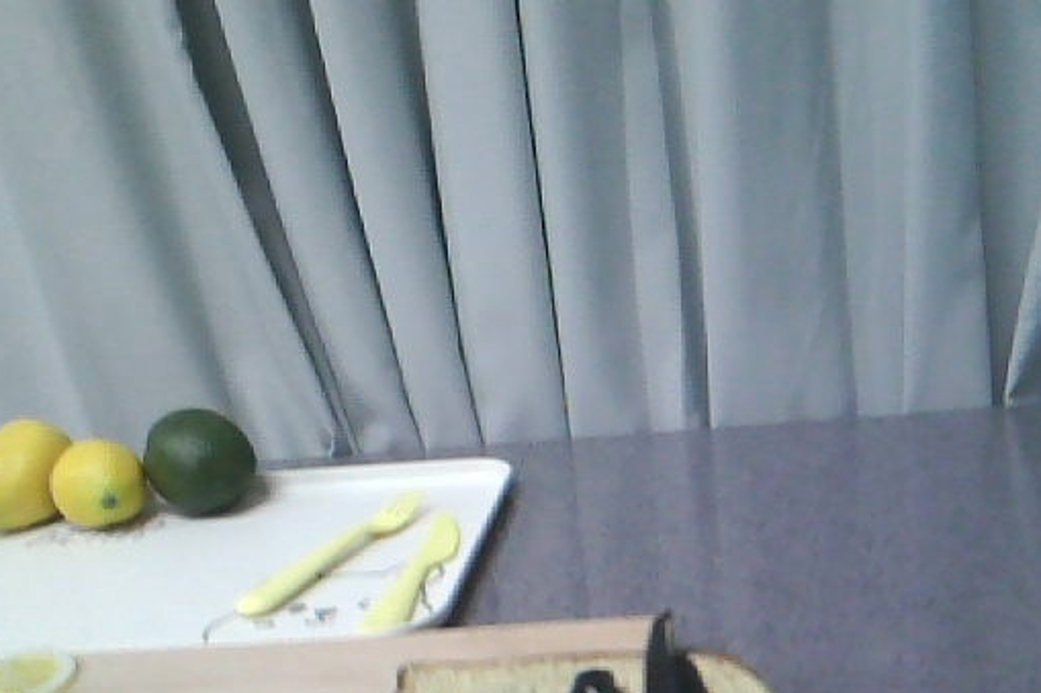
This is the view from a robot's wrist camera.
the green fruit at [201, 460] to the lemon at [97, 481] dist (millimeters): 67
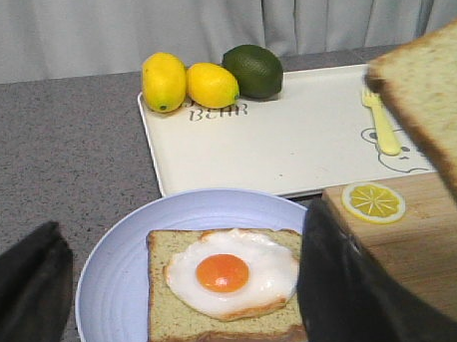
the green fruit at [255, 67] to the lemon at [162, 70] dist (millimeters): 123
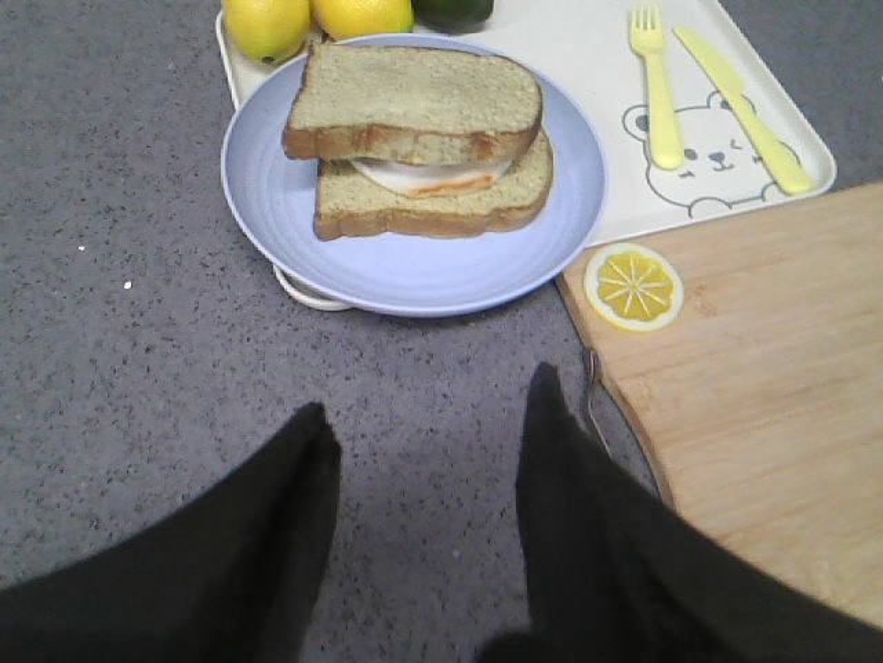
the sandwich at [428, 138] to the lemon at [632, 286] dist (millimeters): 143
